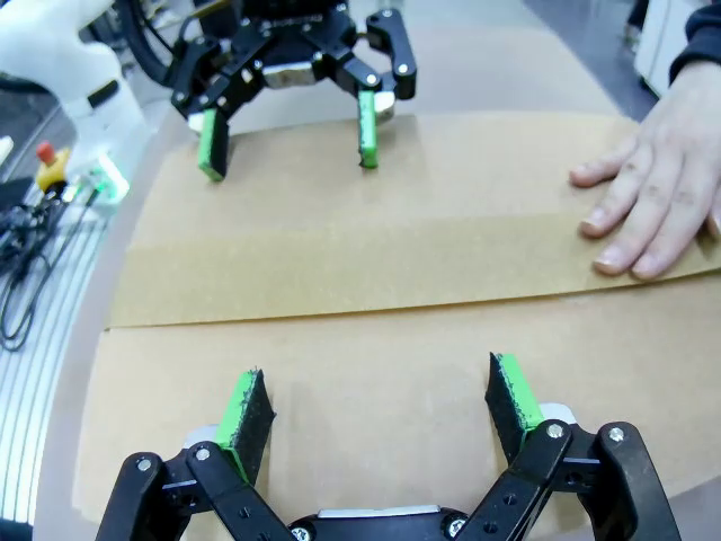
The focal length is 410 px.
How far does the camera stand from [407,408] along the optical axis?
0.14 m

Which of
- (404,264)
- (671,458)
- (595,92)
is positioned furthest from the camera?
(595,92)

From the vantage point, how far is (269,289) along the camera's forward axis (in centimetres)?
17.8

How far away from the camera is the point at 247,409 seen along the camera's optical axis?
0.367 feet

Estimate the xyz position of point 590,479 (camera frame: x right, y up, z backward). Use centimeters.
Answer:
(5.8, -5.0, -8.4)

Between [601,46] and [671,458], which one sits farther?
[601,46]

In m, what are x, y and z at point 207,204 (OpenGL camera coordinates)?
(-0.085, 0.042, -0.215)

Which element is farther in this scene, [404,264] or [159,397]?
[404,264]

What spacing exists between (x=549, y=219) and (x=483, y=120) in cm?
8.9

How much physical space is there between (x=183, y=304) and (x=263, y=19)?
0.18m

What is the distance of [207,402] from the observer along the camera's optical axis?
14.8 centimetres

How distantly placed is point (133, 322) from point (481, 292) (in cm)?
15.9

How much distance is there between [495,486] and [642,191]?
0.563 ft

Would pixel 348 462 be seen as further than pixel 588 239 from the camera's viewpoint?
No

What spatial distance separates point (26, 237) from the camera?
0.56 m

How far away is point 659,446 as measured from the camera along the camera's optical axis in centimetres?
11.5

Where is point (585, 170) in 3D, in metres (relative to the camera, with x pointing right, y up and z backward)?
(0.122, 0.060, -0.196)

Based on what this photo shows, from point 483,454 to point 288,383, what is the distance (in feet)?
0.25

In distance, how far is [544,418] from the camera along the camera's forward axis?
0.329 feet

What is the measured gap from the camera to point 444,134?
0.762 ft

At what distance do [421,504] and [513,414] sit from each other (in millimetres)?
45

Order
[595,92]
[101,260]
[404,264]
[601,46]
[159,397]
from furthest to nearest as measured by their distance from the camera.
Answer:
[601,46] > [595,92] > [101,260] > [404,264] > [159,397]

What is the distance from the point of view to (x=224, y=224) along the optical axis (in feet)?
0.67
